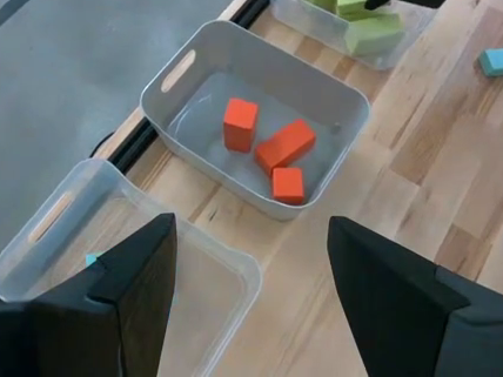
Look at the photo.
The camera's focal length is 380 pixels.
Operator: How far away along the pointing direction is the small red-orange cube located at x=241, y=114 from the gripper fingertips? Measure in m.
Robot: about 0.276 m
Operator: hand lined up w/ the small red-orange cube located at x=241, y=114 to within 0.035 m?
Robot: yes
